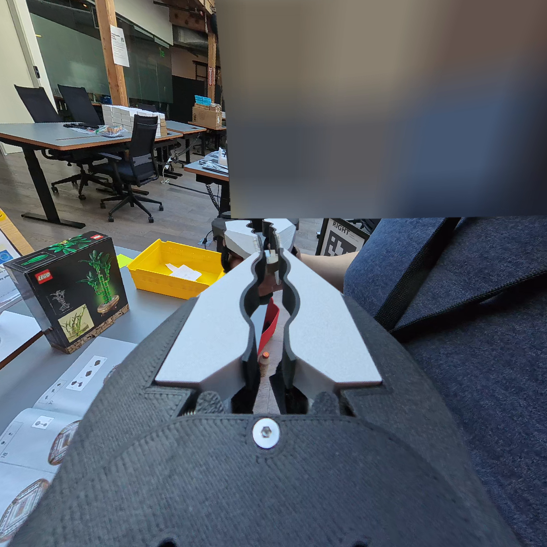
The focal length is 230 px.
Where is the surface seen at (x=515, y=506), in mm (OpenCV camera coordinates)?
(110, 106, 105)

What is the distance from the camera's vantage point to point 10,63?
11.285ft

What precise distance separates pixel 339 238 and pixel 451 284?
0.771m

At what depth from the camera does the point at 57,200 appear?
2.699 m

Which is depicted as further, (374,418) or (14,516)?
(14,516)

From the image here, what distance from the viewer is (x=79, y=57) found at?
439.2 cm

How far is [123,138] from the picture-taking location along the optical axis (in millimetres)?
2485

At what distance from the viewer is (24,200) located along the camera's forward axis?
254.8 centimetres

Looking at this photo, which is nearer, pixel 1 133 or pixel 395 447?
pixel 395 447

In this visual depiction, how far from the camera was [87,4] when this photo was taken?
14.112 ft

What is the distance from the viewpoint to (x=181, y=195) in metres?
3.546

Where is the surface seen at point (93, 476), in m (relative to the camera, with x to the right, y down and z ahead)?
(-0.035, 0.039, 0.045)

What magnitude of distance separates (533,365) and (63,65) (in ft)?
22.337

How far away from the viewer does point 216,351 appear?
73mm

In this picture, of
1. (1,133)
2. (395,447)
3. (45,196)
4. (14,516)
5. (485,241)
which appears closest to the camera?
(395,447)

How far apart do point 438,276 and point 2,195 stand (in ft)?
13.209

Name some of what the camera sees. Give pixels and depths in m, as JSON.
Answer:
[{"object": "desk", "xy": [142, 301], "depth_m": 0.782}, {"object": "red tray", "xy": [270, 322], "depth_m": 1.542}, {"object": "yellow tray", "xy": [154, 278], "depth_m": 0.781}, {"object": "black set box", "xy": [69, 291], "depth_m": 0.540}]

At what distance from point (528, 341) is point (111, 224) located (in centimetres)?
307.1
